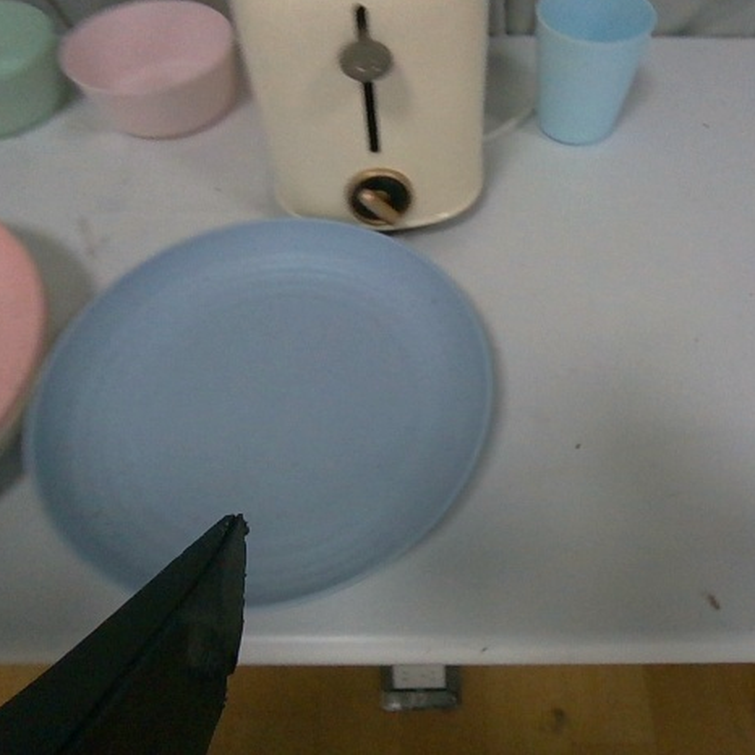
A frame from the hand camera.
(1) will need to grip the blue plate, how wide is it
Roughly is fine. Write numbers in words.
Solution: Twenty-two centimetres.
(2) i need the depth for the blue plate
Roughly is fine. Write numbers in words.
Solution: Thirty-five centimetres.
